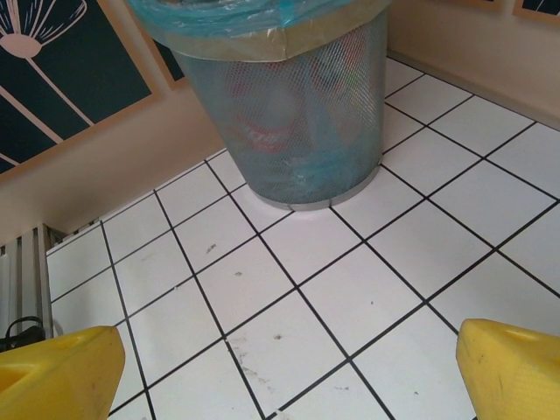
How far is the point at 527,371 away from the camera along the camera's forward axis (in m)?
0.067

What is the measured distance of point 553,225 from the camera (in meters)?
0.375

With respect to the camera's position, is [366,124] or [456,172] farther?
[456,172]

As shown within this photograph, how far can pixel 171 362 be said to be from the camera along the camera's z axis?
1.275 ft

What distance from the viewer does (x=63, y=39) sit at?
47.1cm

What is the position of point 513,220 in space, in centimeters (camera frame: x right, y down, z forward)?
(26.6, 0.7, 39.1)

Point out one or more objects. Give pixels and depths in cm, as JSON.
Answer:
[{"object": "bin", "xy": [289, 114], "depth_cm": 33.1}]

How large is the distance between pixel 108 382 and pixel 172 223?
0.458 metres

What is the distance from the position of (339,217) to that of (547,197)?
0.791 feet

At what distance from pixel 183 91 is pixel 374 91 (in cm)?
35.7

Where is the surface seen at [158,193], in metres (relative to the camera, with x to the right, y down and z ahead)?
(-0.203, -0.033, 0.579)

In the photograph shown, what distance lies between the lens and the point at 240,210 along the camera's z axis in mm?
509

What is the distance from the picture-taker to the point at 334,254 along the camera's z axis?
42.2 cm

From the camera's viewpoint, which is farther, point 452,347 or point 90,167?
point 90,167

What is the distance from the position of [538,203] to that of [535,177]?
0.041 metres

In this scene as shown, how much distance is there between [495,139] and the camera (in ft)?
1.541

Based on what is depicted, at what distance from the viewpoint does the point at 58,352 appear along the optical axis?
0.074 metres
